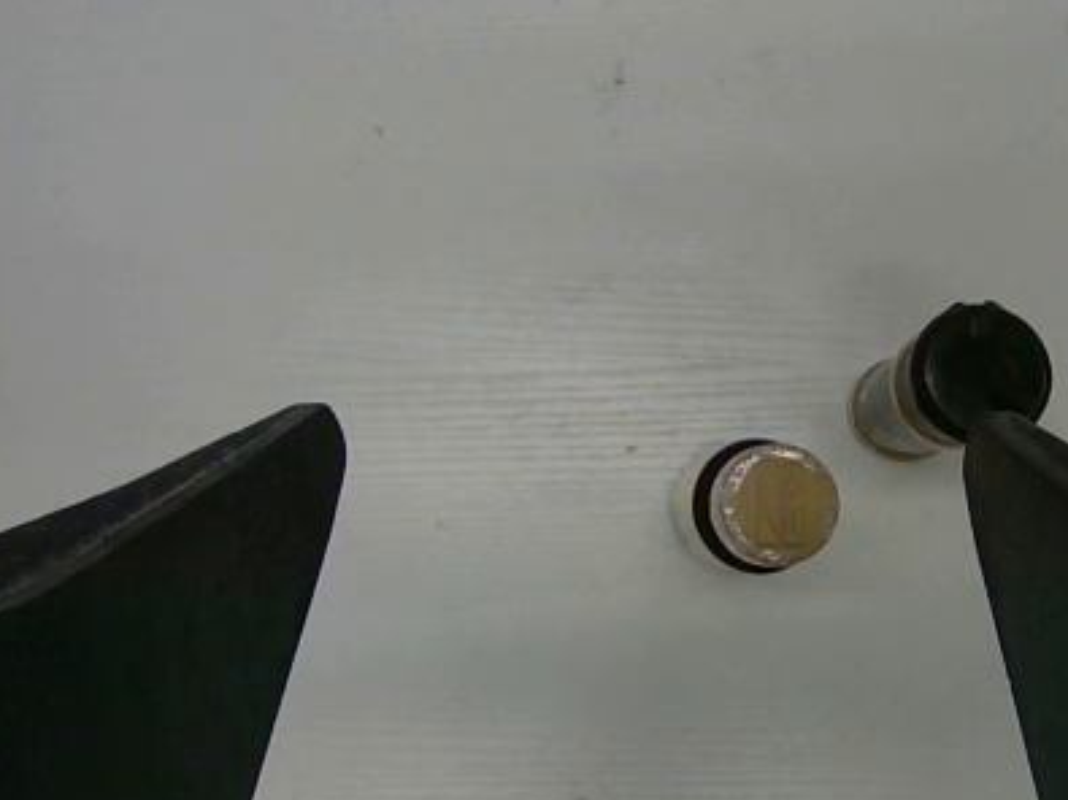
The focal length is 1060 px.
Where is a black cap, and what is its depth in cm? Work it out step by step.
Position in the image: (982, 360)
Edges: (911, 388), (1044, 348)
Span in pixels = √((1044 − 911)² + (388 − 348)²) = 139 px
Real span ≈ 4.0 cm
Distance = focal length × real span ÷ span in pixels = 1060 × 4.0 ÷ 139 = 30.5 cm
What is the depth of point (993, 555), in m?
0.139
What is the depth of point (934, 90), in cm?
42.3
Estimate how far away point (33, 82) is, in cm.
40.7
